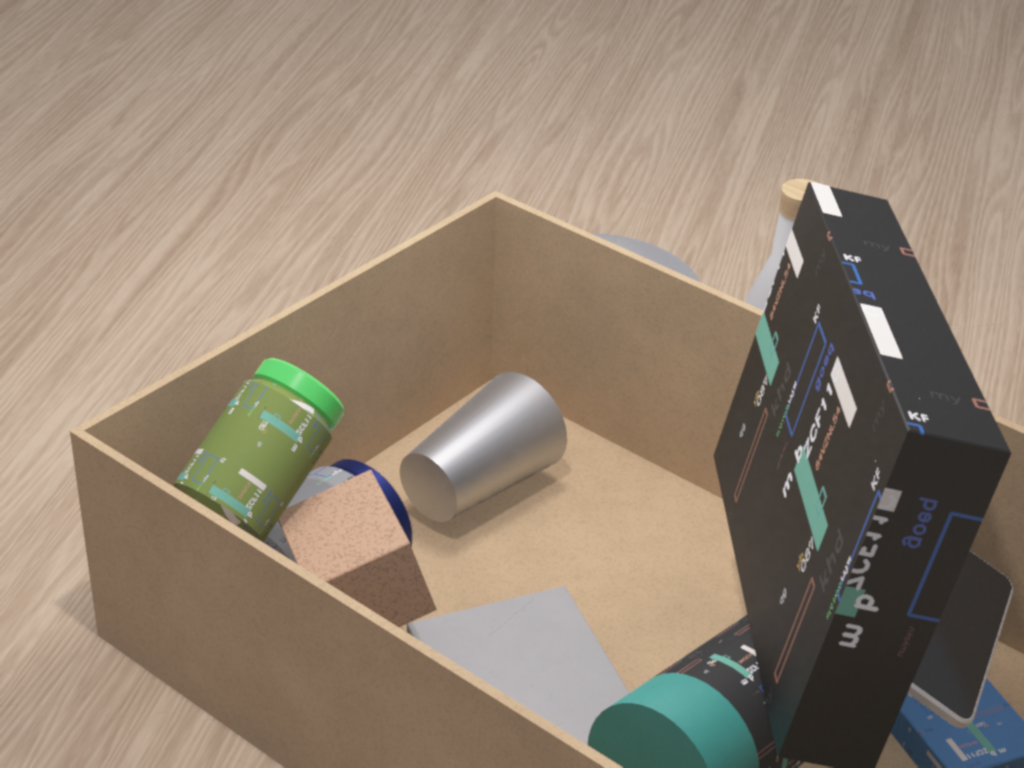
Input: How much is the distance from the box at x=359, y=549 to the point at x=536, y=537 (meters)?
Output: Estimated: 0.25m.
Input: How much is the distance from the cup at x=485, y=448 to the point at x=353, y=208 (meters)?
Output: Estimated: 0.46m.
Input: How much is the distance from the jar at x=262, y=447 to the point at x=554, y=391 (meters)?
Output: Estimated: 0.38m.
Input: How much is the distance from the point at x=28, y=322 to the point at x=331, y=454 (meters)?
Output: Estimated: 0.34m.
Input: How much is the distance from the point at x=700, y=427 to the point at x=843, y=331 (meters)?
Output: Estimated: 0.36m.
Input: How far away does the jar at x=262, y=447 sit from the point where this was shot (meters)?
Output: The camera is 1.11m from the jar at x=262, y=447.
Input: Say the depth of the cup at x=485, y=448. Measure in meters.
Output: Depth: 1.31m.
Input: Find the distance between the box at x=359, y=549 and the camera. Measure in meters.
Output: Around 1.10m.
